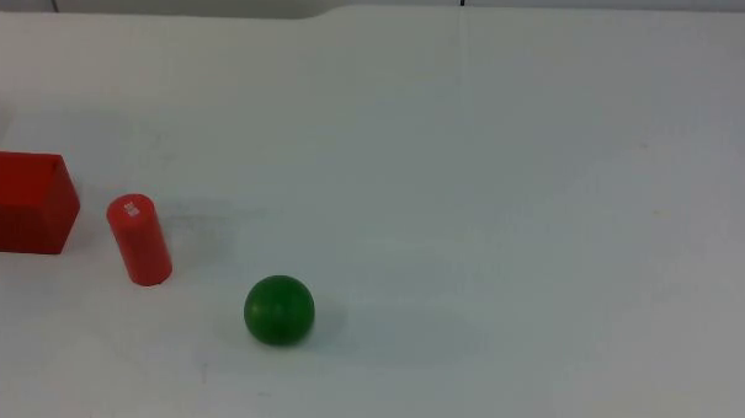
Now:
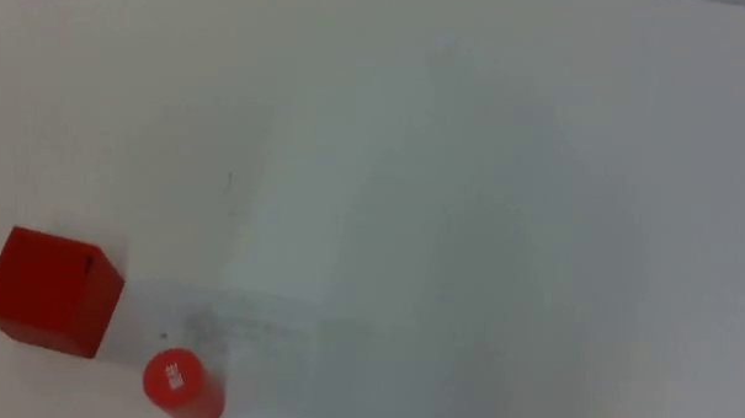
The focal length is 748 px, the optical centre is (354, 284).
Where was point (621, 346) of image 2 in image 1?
[471, 195]
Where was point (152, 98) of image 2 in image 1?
[90, 99]
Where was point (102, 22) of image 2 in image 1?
[47, 61]
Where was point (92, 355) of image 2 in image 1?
[59, 252]
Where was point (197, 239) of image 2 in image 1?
[136, 174]
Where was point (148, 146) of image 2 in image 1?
[90, 126]
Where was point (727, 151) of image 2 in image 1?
[523, 83]
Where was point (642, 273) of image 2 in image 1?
[477, 154]
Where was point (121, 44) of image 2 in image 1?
[63, 72]
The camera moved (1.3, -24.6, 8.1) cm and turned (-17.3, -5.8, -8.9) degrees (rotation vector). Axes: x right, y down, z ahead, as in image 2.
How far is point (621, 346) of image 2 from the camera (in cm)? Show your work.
Same point in image 1: (471, 195)
Lens distortion: small
Without the rotation = (471, 195) rotated by (17.3, 5.8, 8.9) degrees = (597, -26)
Disparity in y = -26 − 346 = -372 px
Pixels from centre = -26 − 284 = -310 px
Depth = (focal length × move down − pixels from centre × move ahead) / disparity = (748 × (-24.6) − (-310) × 8.1) / (-372) = (-18400.8 − (-2511)) / (-372) = -15889.8 / (-372) = 42.7 cm
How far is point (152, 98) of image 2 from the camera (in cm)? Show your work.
Same point in image 1: (90, 99)
Lens distortion: small
Without the rotation = (90, 99) rotated by (17.3, 5.8, 8.9) degrees = (196, -197)
Disparity in y = -197 − 98 = -295 px
Pixels from centre = -197 − 284 = -481 px
Depth = (focal length × move down − pixels from centre × move ahead) / disparity = (748 × (-24.6) − (-481) × 8.1) / (-295) = (-18400.8 − (-3896.1)) / (-295) = -14504.7 / (-295) = 49.2 cm
